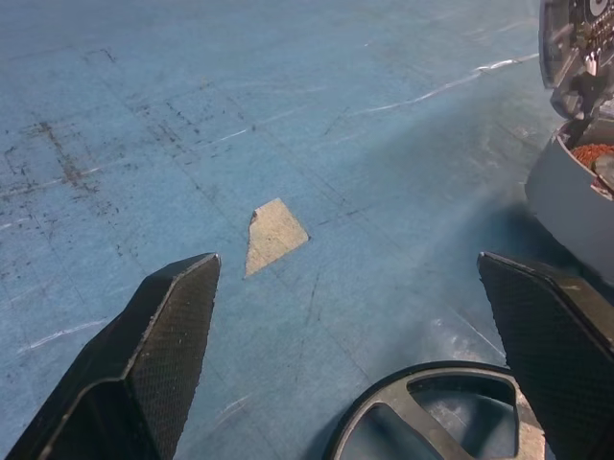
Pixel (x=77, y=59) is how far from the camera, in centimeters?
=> 21.6 cm.
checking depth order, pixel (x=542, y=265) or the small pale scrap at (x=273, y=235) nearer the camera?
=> Pixel (x=542, y=265).
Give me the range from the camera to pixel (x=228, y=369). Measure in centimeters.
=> 11.4 cm.
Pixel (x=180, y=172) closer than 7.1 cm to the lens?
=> Nope.
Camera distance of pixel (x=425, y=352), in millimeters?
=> 123 mm.
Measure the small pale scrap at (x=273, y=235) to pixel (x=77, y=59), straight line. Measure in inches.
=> 6.8 in.
